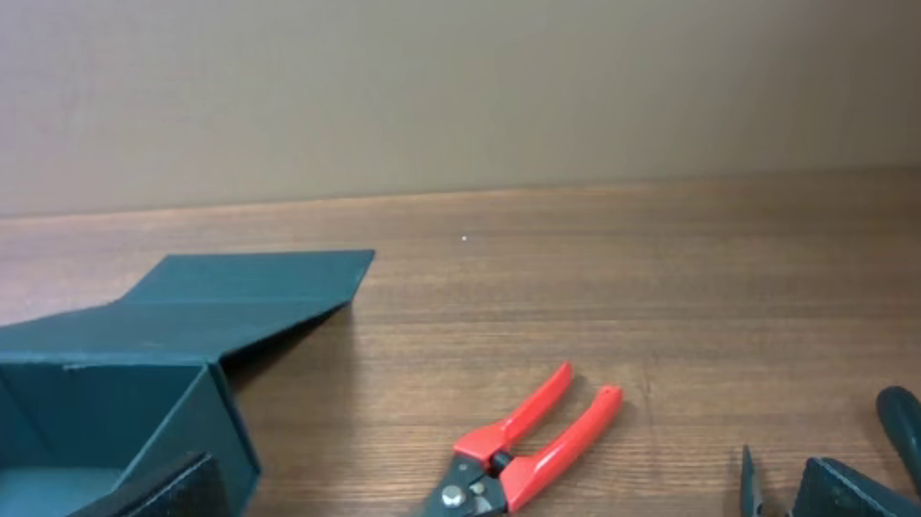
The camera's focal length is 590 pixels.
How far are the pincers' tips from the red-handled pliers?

21.3 cm

